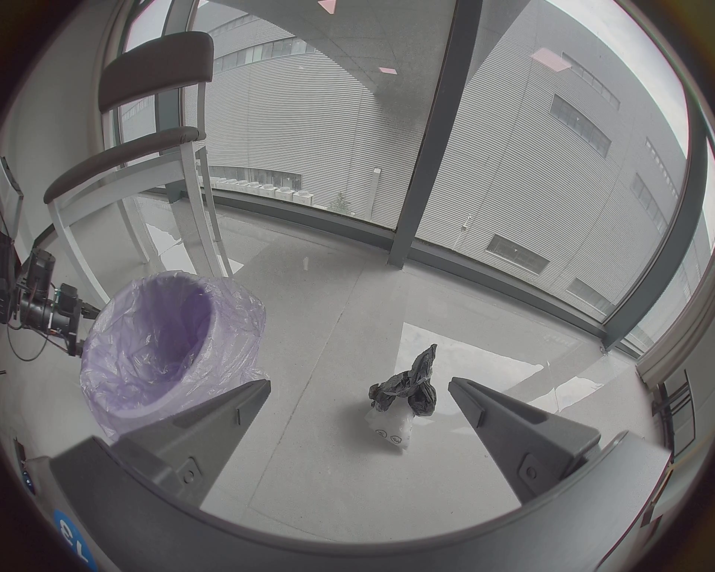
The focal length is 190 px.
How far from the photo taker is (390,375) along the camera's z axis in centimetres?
43.5

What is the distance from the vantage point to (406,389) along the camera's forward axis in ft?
0.97
